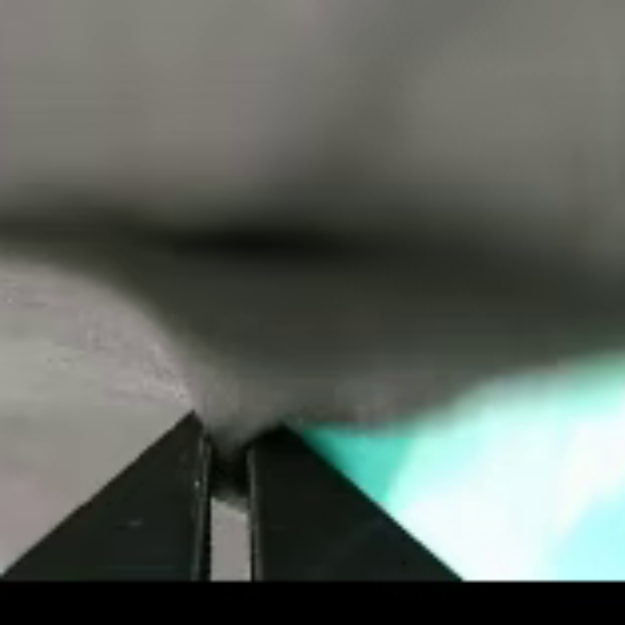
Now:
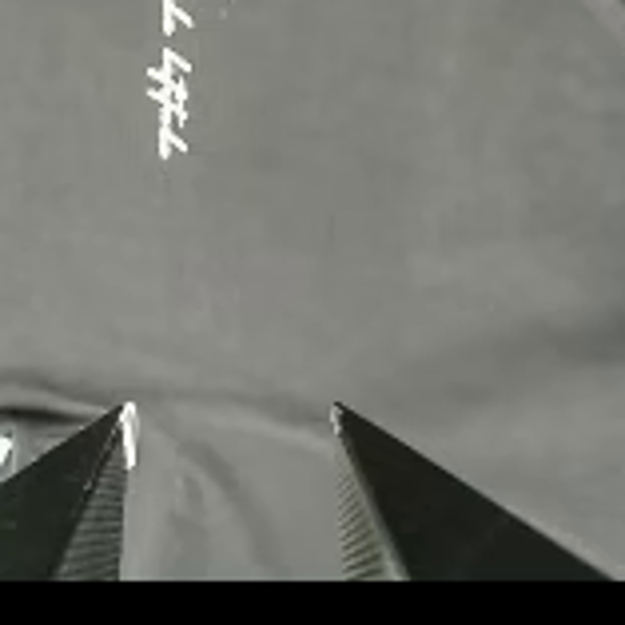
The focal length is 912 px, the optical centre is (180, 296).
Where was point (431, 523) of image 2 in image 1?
on the gripper
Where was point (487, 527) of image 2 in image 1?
on the gripper
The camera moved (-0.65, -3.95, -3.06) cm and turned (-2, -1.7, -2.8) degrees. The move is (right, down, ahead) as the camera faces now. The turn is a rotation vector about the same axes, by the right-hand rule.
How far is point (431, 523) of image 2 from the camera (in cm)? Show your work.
In image 1: it moves with the camera, so can't triangulate
Depth by eye ≈ 12.0 cm
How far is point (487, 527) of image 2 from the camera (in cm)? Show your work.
In image 1: it moves with the camera, so can't triangulate
Depth by eye ≈ 11.8 cm
